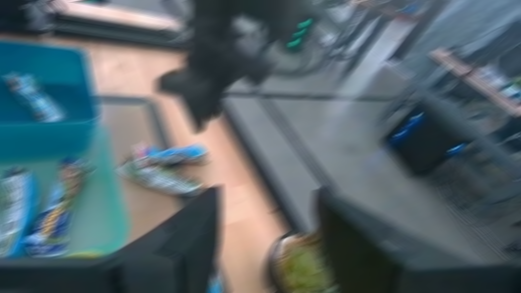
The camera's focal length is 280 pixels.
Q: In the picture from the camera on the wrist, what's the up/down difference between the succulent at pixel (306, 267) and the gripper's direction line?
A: 7.7 inches down
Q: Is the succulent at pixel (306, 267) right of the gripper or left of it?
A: Right
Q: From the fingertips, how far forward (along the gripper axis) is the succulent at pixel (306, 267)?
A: Roughly 7.1 inches
